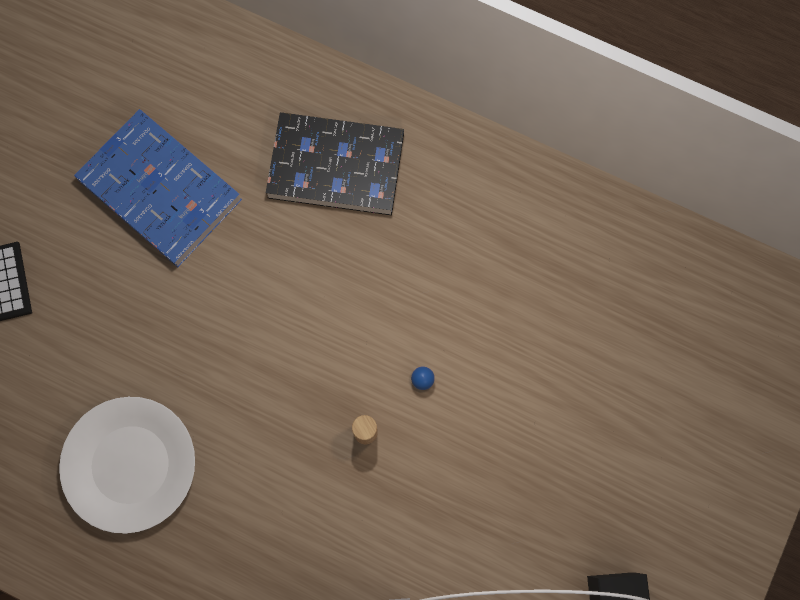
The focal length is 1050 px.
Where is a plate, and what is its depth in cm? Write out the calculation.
Pixel: (127, 465)
Endpoints: (127, 397), (127, 532)
Size in pixels = 532 - 397 = 135 px
True size ≈ 22.1 cm
Distance = focal length · true size / size in pixels = 1050 · 22.1 / 135 = 171.9 cm
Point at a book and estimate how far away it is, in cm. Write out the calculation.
Pixel: (158, 187)
Endpoints: (107, 142), (210, 232)
Size in pixels = √((210 - 107)² + (232 - 142)²) = 137 px
True size ≈ 24.6 cm
Distance = focal length · true size / size in pixels = 1050 · 24.6 / 137 = 188.5 cm
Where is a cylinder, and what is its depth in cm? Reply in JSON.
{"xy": [364, 429], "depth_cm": 168.8}
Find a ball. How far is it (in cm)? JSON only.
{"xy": [422, 378], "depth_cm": 175.0}
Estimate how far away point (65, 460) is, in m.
1.74
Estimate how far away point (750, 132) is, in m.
1.51
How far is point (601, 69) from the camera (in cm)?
154.2
